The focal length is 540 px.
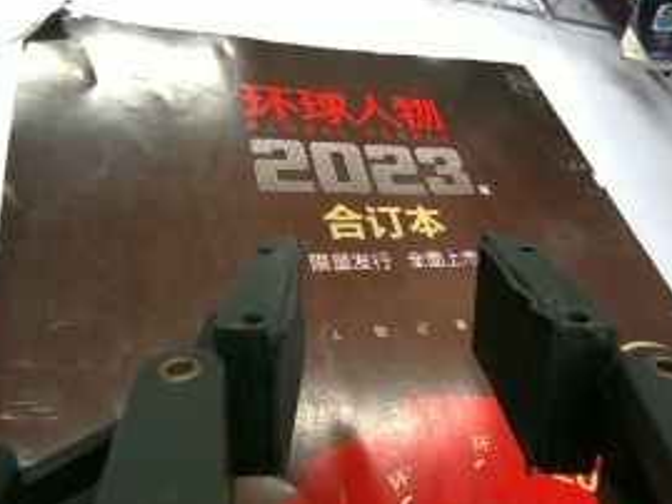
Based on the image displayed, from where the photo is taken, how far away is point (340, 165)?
182 millimetres

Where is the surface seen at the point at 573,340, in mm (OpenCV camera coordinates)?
(30, 11, 69)

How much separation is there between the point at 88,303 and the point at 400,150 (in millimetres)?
117

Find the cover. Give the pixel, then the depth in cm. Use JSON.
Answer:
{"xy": [178, 175], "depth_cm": 16.0}

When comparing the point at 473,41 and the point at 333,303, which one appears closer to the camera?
the point at 333,303

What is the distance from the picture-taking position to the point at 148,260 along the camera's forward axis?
14.0 cm

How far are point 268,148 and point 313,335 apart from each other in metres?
0.07

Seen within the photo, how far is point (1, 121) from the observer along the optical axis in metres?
0.15

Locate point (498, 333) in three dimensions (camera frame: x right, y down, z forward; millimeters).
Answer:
(27, 13, 89)

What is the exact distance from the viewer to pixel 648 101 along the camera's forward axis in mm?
283

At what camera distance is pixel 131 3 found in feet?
0.69

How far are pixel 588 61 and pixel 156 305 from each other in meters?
0.27

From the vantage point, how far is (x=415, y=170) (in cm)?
19.2

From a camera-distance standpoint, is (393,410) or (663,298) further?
(663,298)

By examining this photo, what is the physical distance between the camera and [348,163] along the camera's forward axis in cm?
18.4

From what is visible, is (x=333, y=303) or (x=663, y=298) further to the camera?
(x=663, y=298)

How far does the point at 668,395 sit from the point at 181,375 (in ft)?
0.19

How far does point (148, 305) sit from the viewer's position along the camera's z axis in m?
0.13
